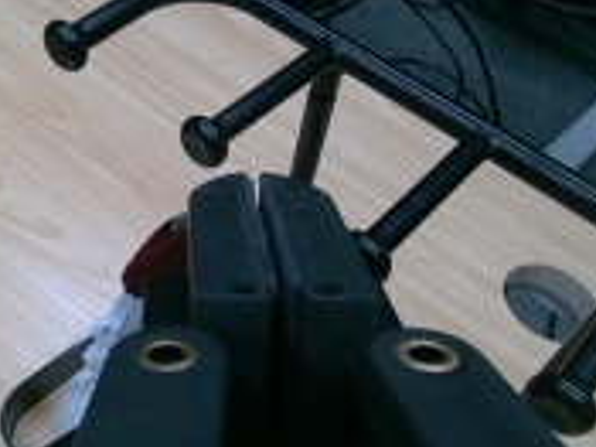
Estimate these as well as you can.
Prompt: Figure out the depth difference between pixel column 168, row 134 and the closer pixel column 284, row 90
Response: 254 mm

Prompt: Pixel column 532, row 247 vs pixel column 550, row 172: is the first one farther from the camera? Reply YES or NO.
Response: YES

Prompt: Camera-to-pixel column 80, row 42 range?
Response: 176 mm

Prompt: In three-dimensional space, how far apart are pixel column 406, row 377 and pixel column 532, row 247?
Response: 376 mm

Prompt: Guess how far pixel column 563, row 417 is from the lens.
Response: 137 mm

